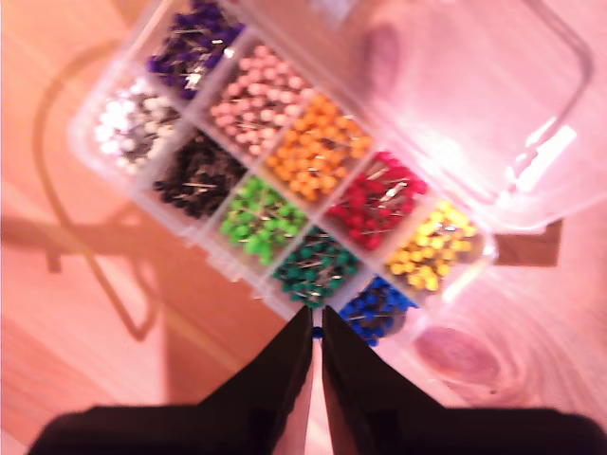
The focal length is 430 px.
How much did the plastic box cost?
Can't tell from the photo.

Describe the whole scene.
A clear plastic box with its lid open sits on a wooden surface, its compartments filled with round-headed pins sorted by color. Dark gripper fingers reach in from the bottom edge, and a thin loop of cord or band lies on the left.

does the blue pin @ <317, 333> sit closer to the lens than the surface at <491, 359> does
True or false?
True.

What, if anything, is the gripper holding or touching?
It appears to be holding a small blue-headed pin between its fingertips.

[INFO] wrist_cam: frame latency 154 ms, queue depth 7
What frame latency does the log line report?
The log line reports a frame latency of 154 ms.

